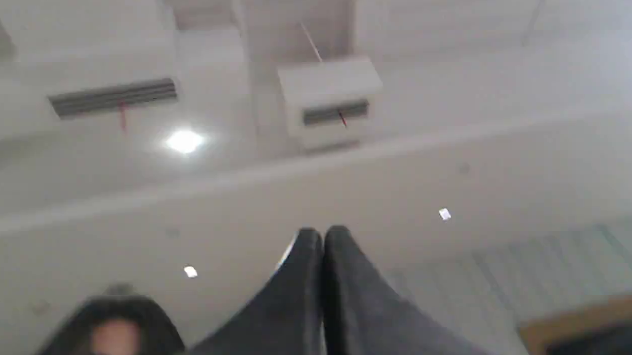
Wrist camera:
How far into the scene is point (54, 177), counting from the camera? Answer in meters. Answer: 0.950 meters.
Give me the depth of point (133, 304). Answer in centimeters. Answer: 76.1 centimeters.
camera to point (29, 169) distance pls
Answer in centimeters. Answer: 95.4 centimeters.
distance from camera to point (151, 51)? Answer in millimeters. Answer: 735 millimeters.
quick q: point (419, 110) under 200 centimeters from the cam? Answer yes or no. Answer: Yes.
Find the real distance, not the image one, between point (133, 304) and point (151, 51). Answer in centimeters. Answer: 41.7 centimeters.
